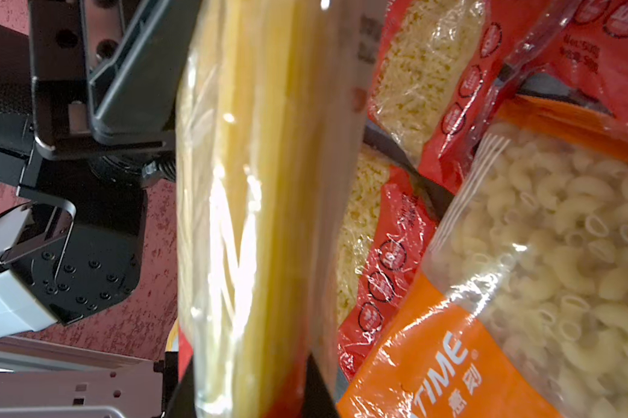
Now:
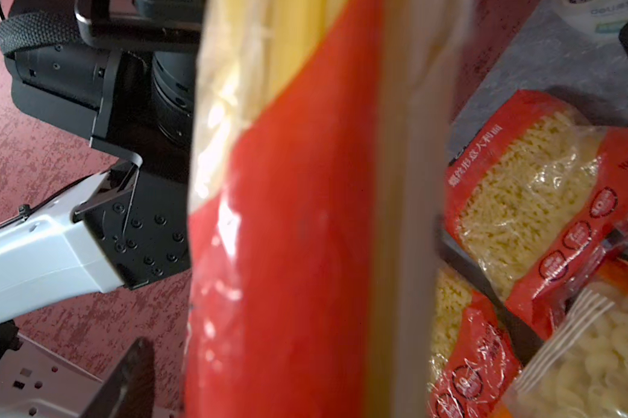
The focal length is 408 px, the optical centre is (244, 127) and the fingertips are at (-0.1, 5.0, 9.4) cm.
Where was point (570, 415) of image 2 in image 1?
[476, 261]
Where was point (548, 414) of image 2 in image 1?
[458, 265]
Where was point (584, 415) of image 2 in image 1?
[487, 257]
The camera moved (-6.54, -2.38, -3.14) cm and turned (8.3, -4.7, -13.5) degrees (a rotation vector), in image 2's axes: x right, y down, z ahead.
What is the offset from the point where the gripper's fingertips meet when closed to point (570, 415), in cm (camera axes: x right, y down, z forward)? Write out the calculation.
In image 1: (476, 261)
Lens distortion: small
With the camera's turn undone = (476, 261) rotated by (-8.3, 4.7, 13.5) degrees = (491, 402)
Parallax in x = 491 − 570 = -79 px
Pixels from centre = 491 − 244 = 247 px
Depth = (focal length × move right − pixels from centre × move ahead) / parallax = (408 × (-6.54) − 247 × (-3.14)) / (-79) = (-2668.32 − (-775.58)) / (-79) = -1892.74 / (-79) = 24.0 cm
Right of the camera ≈ 19.3 cm
Down from the camera ≈ 16.0 cm
From the fingertips = (right, down, depth) − fingertips = (19.3, 16.0, 24.0) − (-0.1, 5.0, 9.4) = (19.4, 11.0, 14.6) cm
If I closed now, would that point be between the fingertips? no
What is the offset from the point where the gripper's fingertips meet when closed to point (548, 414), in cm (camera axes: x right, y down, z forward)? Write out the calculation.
In image 1: (458, 265)
Lens distortion: small
With the camera's turn undone = (458, 265) rotated by (-8.3, 4.7, 13.5) degrees = (469, 401)
Parallax in x = 469 − 548 = -79 px
Pixels from centre = 469 − 244 = 225 px
Depth = (focal length × move right − pixels from centre × move ahead) / parallax = (408 × (-6.54) − 225 × (-3.14)) / (-79) = (-2668.32 − (-706.5)) / (-79) = -1961.82 / (-79) = 24.8 cm
Right of the camera ≈ 18.6 cm
Down from the camera ≈ 16.4 cm
From the fingertips = (right, down, depth) − fingertips = (18.6, 16.4, 24.8) − (-0.1, 5.0, 9.4) = (18.7, 11.4, 15.4) cm
If I closed now, would that point be between the fingertips? no
